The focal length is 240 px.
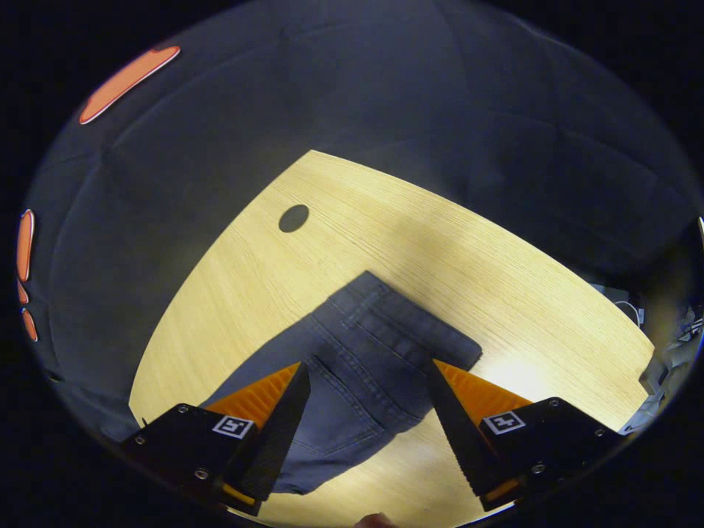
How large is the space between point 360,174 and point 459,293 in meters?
0.254

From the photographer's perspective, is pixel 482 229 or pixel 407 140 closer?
pixel 482 229

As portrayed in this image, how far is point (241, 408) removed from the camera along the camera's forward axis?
8.0 cm

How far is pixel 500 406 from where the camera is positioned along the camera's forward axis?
0.070 m

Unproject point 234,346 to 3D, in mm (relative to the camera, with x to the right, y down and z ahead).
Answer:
(-171, 133, 289)

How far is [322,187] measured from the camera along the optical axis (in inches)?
14.43

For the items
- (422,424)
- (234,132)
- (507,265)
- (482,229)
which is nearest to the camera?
(422,424)

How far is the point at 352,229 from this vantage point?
0.975 feet

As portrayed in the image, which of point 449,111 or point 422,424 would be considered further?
point 449,111

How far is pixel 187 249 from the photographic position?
0.371 m

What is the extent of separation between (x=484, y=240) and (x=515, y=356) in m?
0.137

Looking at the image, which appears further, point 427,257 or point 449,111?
point 449,111

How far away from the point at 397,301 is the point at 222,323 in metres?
0.272

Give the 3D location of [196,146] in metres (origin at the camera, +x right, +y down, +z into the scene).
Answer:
(-0.239, -0.204, 0.254)

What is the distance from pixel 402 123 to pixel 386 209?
0.292m

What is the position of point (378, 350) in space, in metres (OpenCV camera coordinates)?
(0.024, 0.090, 0.202)

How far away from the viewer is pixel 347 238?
0.961 feet

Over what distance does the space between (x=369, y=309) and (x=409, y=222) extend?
12.4 cm

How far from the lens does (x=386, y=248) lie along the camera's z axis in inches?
10.34

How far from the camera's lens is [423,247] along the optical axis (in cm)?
24.4

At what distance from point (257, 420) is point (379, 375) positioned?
0.457 feet

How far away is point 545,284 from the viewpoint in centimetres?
16.8

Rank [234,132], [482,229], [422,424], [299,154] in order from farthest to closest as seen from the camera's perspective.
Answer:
[299,154], [234,132], [482,229], [422,424]
